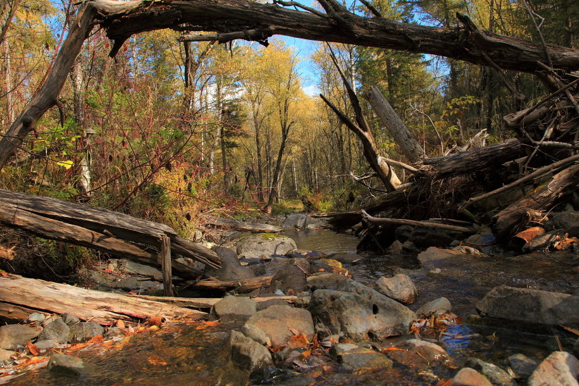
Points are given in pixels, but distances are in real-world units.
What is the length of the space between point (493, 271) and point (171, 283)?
418 cm

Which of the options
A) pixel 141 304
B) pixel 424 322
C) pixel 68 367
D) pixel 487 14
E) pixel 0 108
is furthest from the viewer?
pixel 487 14

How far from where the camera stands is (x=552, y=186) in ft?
18.3

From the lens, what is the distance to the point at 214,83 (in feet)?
63.5

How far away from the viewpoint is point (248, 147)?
117 feet

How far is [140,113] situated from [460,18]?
548 centimetres

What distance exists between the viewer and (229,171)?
24.1 feet

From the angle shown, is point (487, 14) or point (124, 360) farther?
point (487, 14)

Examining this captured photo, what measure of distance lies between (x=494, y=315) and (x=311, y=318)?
1600 mm

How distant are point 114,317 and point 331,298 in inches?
85.7

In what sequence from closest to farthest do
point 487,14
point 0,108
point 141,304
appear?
point 141,304 < point 0,108 < point 487,14

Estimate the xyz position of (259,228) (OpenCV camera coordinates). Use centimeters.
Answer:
(-92, 107, 1129)

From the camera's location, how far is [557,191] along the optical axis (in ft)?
18.5

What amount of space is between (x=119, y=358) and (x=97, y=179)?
4.10 m

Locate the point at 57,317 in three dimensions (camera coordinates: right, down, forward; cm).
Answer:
(-217, 117, 351)

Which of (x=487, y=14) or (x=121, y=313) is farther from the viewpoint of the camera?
(x=487, y=14)

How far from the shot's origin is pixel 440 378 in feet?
7.42

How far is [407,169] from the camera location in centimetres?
702

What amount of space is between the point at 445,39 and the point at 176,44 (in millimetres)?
14349

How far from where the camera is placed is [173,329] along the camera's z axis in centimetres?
364

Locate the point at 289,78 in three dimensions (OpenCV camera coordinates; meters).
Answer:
(0.02, -8.22, 26.66)

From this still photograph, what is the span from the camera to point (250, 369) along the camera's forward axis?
257 centimetres

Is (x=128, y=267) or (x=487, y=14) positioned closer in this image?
(x=128, y=267)
